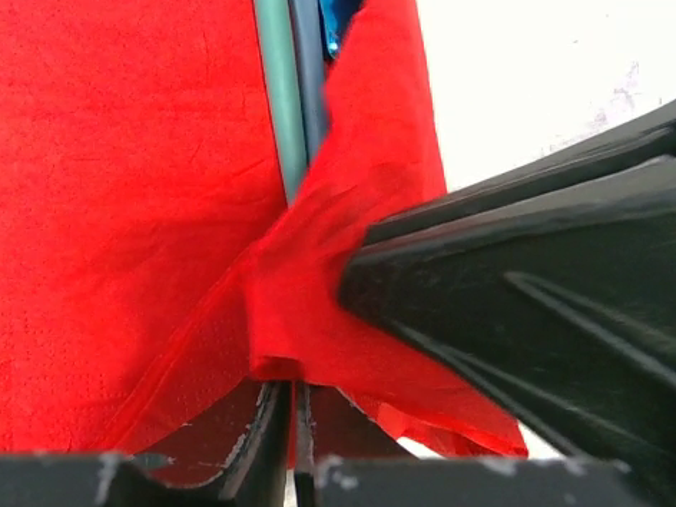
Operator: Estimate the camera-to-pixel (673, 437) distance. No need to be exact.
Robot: 4 inches.
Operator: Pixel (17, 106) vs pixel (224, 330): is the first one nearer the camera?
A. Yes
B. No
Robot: A
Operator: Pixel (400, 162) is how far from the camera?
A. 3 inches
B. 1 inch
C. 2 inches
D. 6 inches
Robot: D
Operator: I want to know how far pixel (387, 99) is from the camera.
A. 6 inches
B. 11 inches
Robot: A
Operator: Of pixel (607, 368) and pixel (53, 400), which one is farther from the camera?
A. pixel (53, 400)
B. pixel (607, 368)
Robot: A
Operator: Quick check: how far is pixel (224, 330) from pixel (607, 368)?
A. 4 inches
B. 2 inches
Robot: A
